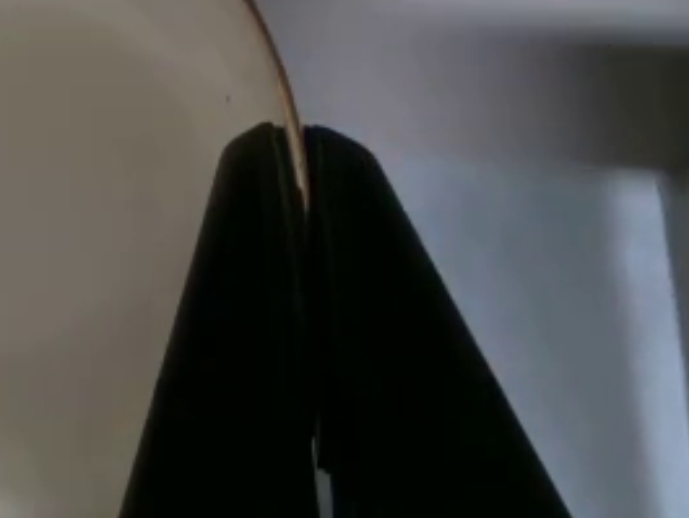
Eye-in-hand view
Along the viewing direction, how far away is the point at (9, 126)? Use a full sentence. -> Measured from the camera, the point at (9, 126) is 16.8cm away.
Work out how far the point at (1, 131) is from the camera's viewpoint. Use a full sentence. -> From the viewpoint of this photo, the point at (1, 131) is 16.8cm away.
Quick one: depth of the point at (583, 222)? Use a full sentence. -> In this image, the depth of the point at (583, 222) is roughly 68.3cm.
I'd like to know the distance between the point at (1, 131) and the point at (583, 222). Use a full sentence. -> The direct distance between the point at (1, 131) and the point at (583, 222) works out to 57.4cm.
